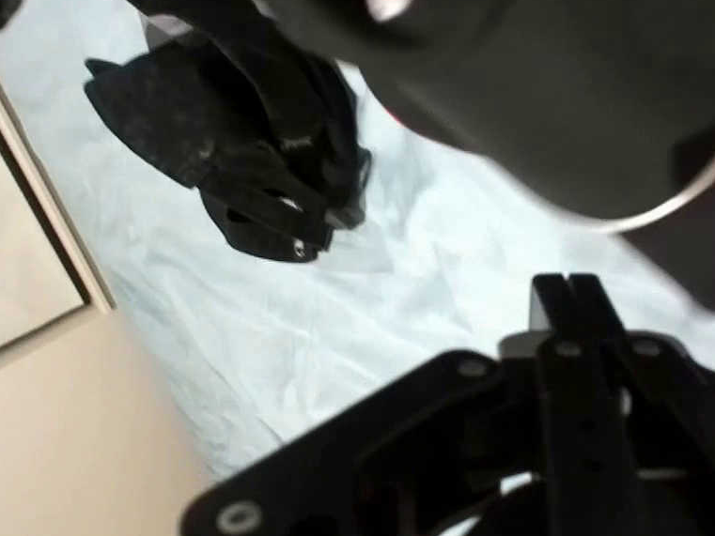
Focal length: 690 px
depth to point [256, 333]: 0.86 meters
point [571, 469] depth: 0.09 meters
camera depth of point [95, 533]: 1.99 meters
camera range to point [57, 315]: 1.95 meters
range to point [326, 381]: 0.76 meters
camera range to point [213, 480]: 1.93 meters
